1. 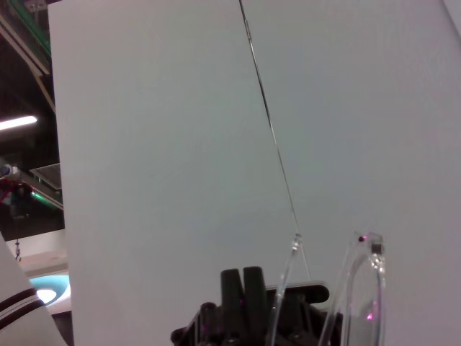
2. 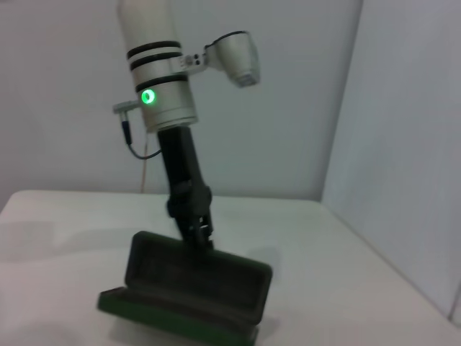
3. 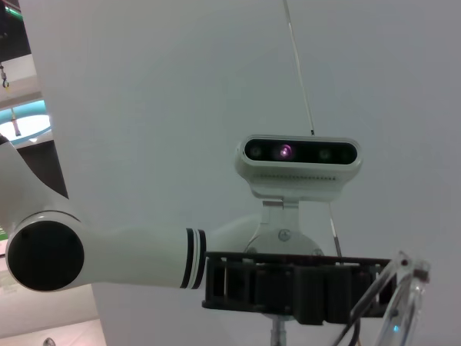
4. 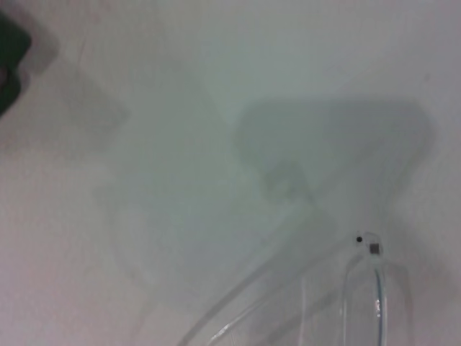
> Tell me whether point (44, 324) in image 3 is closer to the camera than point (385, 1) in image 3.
no
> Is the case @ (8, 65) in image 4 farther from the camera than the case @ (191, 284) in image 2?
no
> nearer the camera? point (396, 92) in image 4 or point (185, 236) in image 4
point (185, 236) in image 4
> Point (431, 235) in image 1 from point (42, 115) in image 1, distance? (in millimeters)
3342
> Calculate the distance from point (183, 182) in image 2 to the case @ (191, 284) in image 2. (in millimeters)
114
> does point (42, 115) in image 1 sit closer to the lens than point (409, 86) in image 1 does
no
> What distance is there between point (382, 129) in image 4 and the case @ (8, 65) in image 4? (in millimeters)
184
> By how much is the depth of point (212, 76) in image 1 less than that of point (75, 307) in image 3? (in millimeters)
2496
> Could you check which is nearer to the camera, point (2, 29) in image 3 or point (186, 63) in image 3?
point (186, 63) in image 3
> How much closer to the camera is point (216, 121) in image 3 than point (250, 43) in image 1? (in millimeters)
104
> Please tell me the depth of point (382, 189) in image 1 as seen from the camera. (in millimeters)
672
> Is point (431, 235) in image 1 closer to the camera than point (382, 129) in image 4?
no
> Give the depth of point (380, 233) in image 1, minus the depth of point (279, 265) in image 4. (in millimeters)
443
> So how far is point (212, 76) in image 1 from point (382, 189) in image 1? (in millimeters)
338
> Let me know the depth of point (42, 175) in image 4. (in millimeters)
206
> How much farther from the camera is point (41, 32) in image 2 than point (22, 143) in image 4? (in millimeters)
510
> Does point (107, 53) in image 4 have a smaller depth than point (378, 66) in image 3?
yes
